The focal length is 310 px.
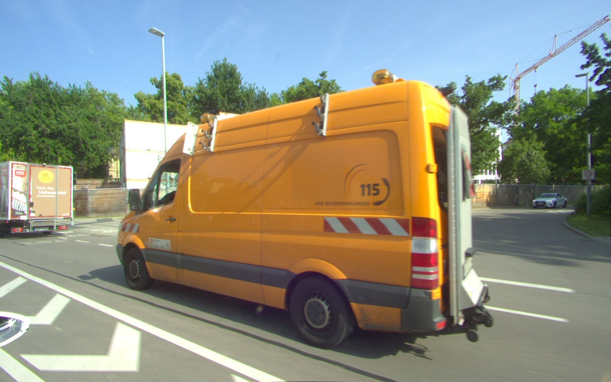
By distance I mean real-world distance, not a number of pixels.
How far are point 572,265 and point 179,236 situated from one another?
8337 mm

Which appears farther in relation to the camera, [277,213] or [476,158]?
[277,213]

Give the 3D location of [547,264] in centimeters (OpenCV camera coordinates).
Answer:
(558, 149, 722)

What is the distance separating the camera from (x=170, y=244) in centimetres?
459

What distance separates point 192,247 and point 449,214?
3291 mm

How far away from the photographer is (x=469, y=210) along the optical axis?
256 cm

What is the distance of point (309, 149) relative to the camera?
10.8 ft

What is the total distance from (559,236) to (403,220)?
1373 centimetres

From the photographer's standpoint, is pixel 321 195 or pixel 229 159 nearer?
pixel 321 195

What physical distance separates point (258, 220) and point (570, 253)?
9.53 meters

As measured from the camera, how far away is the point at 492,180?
270cm

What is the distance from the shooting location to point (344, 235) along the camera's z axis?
2971 mm

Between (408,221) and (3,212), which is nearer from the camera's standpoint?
(408,221)

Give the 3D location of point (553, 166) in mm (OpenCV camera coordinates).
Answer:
(37555, -4459, 47368)

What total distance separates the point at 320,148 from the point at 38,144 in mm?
46442

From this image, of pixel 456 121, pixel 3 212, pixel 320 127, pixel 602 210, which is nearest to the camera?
pixel 456 121

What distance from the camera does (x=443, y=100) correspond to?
8.77 feet

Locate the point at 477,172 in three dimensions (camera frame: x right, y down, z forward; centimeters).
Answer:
(138, -19, 251)

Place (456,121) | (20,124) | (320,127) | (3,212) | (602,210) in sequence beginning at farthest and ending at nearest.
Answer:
1. (20,124)
2. (602,210)
3. (3,212)
4. (320,127)
5. (456,121)

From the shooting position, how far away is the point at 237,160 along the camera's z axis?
12.8 ft

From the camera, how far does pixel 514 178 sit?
148 feet

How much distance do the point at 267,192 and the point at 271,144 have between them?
54 cm

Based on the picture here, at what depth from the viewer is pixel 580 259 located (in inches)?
310
